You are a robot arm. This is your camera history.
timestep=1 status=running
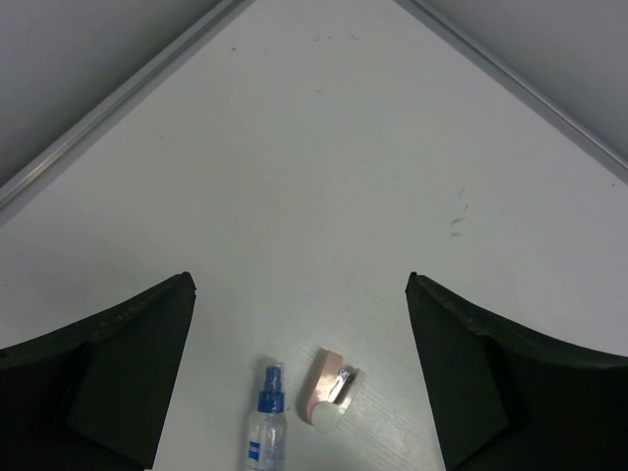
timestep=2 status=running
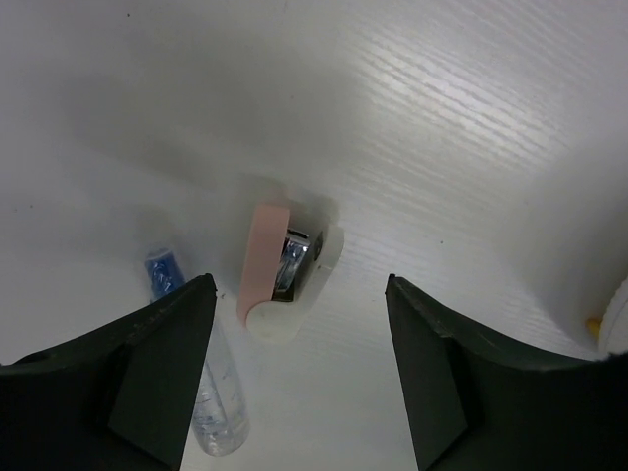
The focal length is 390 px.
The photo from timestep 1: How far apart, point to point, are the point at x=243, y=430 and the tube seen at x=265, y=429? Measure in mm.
The distance of the point at x=243, y=430 from the tube seen at x=265, y=429 is about 30 mm.
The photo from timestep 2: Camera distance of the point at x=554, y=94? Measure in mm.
The camera depth at the point at x=554, y=94 is 167 mm.
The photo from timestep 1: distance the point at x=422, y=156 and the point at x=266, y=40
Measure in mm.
As the crow flies, the point at x=422, y=156 to the point at x=266, y=40 is 229 mm.
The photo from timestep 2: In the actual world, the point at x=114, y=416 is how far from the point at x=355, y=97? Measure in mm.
The estimated distance from the point at x=355, y=97 to the point at x=114, y=416 is 141 mm.
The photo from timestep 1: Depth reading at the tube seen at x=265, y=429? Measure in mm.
The distance from the camera to the tube seen at x=265, y=429 is 323 mm.
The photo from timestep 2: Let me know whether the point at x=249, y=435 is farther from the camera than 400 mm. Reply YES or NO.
NO
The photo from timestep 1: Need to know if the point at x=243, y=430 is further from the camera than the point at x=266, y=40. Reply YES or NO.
NO
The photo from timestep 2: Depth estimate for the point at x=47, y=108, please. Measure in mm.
From where the picture was taken, the point at x=47, y=108 is about 163 mm away.
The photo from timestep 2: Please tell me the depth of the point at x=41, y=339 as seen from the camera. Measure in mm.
The depth of the point at x=41, y=339 is 219 mm.
